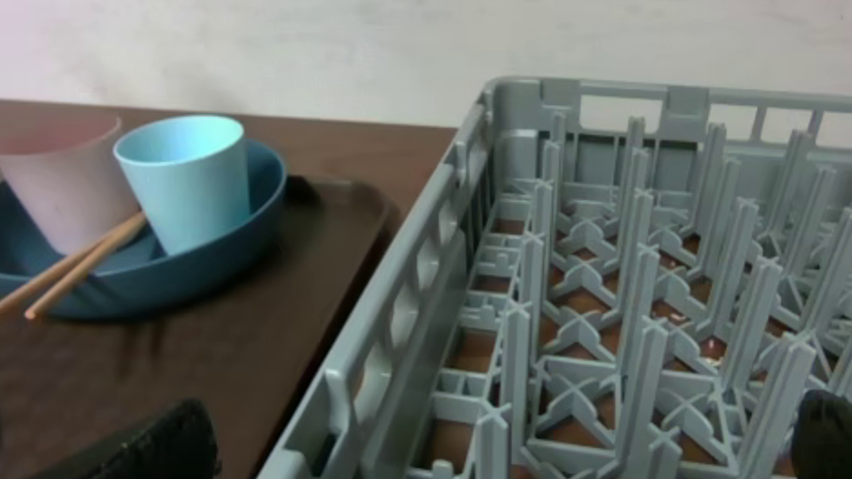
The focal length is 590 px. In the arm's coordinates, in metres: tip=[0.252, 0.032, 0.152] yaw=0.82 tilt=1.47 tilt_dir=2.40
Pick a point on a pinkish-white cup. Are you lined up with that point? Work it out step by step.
Pinkish-white cup: pixel (55, 161)
Spot straight below the gripper: below the picture
Offset right in the picture ≈ -0.272 m
Offset up in the picture ≈ 0.265 m
Picture right, in the arm's axes = (cos(yaw), sin(yaw)) = (cos(0.82), sin(0.82)) = (0.682, 0.731)
Picture up, in the arm's axes = (-sin(yaw), cos(yaw)) = (-0.731, 0.682)
Move = offset right × picture right + offset up × picture up = -0.272 × (0.682, 0.731) + 0.265 × (-0.731, 0.682) = (-0.379, -0.018) m
Target = tip + move = (0.252, 0.032) + (-0.379, -0.018) = (-0.127, 0.014) m
Distance to move = √((-0.379)² + (-0.018)²) = 0.379 m
Lined up (within 0.02 m)? 0.379 ≥ 0.02, so no
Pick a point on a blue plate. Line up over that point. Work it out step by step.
Blue plate: pixel (144, 279)
Spot straight below the gripper: below the picture
Offset right in the picture ≈ -0.201 m
Offset up in the picture ≈ 0.206 m
Picture right, in the arm's axes = (cos(yaw), sin(yaw)) = (cos(0.82), sin(0.82)) = (0.682, 0.731)
Picture up, in the arm's axes = (-sin(yaw), cos(yaw)) = (-0.731, 0.682)
Move = offset right × picture right + offset up × picture up = -0.201 × (0.682, 0.731) + 0.206 × (-0.731, 0.682) = (-0.288, -0.006) m
Target = tip + move = (0.252, 0.032) + (-0.288, -0.006) = (-0.036, 0.026) m
Distance to move = √((-0.288)² + (-0.006)²) = 0.288 m
Lined up before the move (within 0.02 m)? 0.288 ≥ 0.02, so no
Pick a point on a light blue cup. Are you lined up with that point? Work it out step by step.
Light blue cup: pixel (177, 142)
Spot straight below the gripper: below the picture
Offset right in the picture ≈ -0.217 m
Offset up in the picture ≈ 0.308 m
Picture right, in the arm's axes = (cos(yaw), sin(yaw)) = (cos(0.82), sin(0.82)) = (0.682, 0.731)
Picture up, in the arm's axes = (-sin(yaw), cos(yaw)) = (-0.731, 0.682)
Move = offset right × picture right + offset up × picture up = -0.217 × (0.682, 0.731) + 0.308 × (-0.731, 0.682) = (-0.373, 0.051) m
Target = tip + move = (0.252, 0.032) + (-0.373, 0.051) = (-0.121, 0.083) m
Distance to move = √((-0.373)² + 0.051²) = 0.376 m
Lined up (within 0.02 m)? 0.376 ≥ 0.02, so no
